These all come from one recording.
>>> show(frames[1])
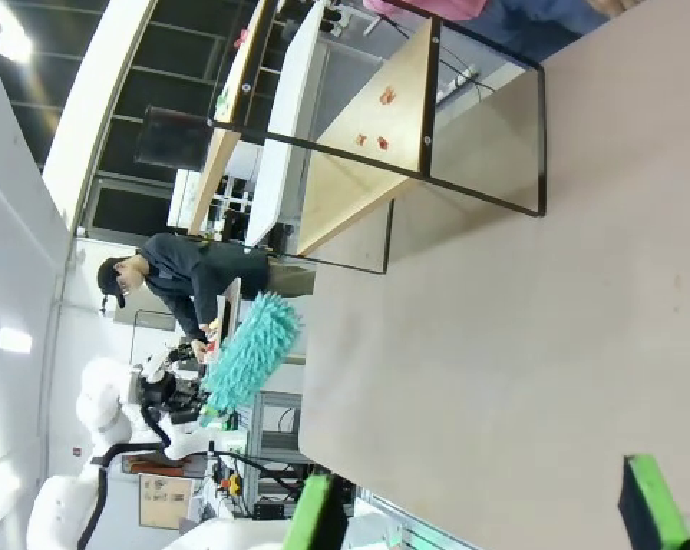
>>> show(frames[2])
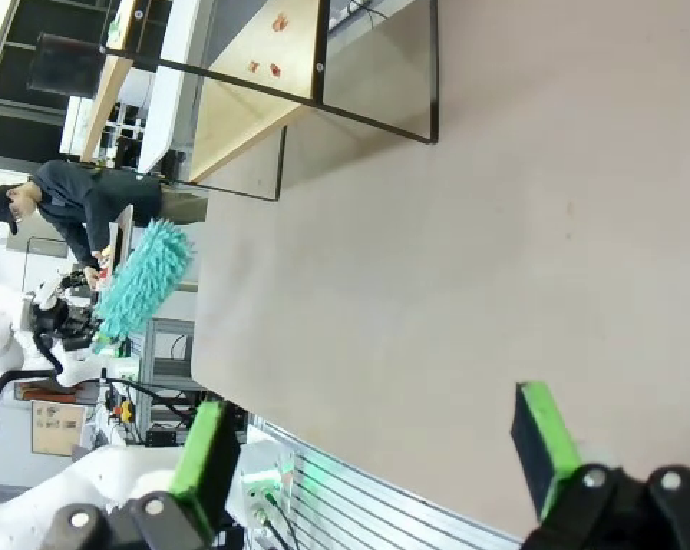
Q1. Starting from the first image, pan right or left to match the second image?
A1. right

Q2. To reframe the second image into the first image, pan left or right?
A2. left

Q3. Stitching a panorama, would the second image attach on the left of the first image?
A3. no

